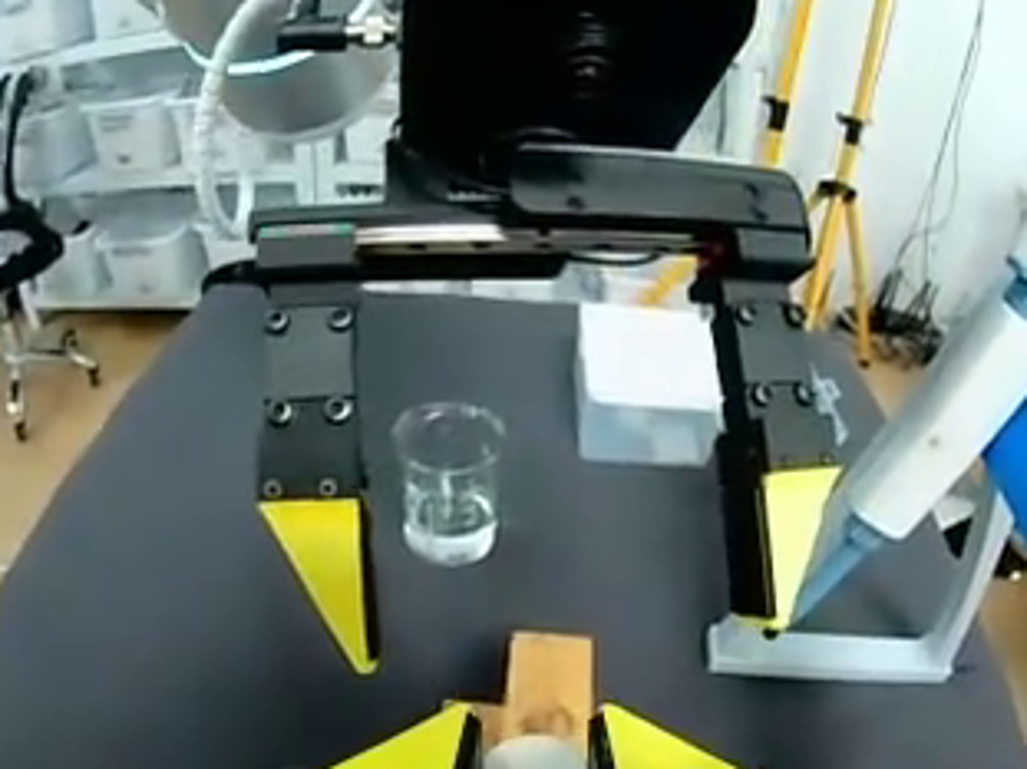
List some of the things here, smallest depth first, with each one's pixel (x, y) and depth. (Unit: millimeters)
glass beaker: [447, 453]; 415 mm
white storage bin: [648, 391]; 488 mm
white storage bin: [54, 140]; 1576 mm
white storage bin: [133, 136]; 1583 mm
white storage bin: [140, 259]; 1805 mm
white storage bin: [77, 275]; 1875 mm

